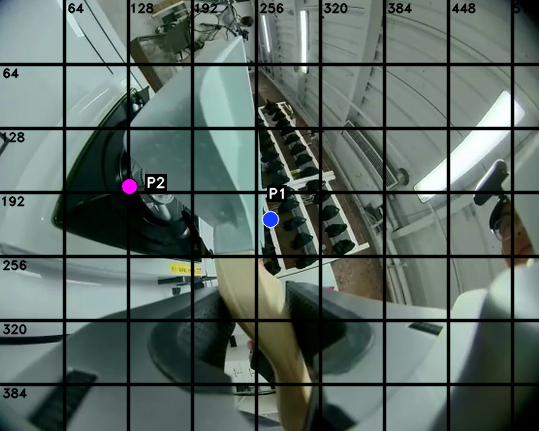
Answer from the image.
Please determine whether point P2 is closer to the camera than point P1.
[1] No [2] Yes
2
